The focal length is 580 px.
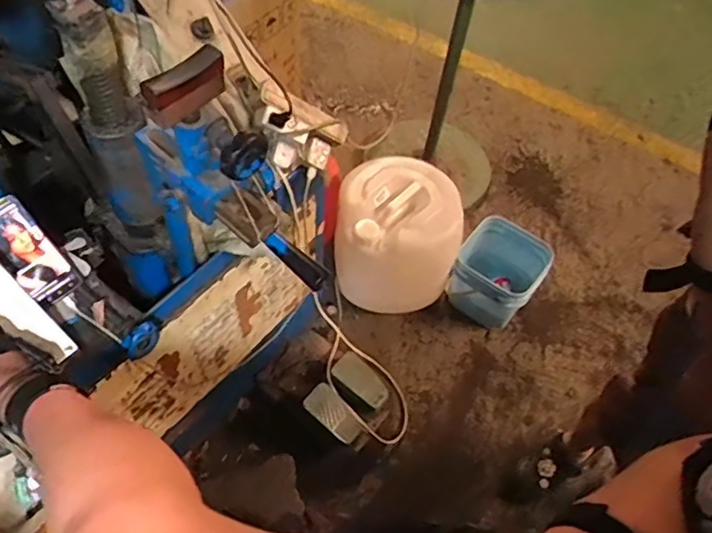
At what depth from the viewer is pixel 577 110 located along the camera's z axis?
215.4 centimetres

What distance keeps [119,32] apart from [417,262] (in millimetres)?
894

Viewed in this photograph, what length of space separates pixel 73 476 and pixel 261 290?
670 mm

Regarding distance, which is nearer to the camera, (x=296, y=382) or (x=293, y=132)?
(x=293, y=132)

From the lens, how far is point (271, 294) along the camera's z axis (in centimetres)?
114.8

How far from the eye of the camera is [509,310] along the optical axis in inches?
58.22

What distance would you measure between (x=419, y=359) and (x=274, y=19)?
34.96 inches

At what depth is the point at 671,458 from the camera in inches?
16.83

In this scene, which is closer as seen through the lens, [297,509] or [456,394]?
[297,509]

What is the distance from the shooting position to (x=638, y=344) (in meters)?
1.599

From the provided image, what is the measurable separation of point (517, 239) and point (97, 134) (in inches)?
44.60

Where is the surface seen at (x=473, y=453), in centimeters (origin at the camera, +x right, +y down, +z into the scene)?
(27.4, 44.0, 137.3)

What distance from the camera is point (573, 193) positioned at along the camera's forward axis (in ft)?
6.354

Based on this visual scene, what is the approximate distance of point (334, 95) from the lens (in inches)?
84.14

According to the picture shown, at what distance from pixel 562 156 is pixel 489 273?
2.172 feet

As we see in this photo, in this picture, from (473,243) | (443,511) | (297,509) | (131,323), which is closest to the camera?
(131,323)

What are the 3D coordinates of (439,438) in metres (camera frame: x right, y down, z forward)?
(0.201, 0.417, 1.415)

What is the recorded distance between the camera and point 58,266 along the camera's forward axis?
837 millimetres

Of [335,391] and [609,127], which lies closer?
[335,391]

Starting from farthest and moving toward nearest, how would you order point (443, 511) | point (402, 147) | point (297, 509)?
point (402, 147), point (443, 511), point (297, 509)

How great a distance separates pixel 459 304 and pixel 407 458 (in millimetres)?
446

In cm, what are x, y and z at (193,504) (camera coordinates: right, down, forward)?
(-11.8, 17.2, 41.7)

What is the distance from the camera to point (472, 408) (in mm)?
1507
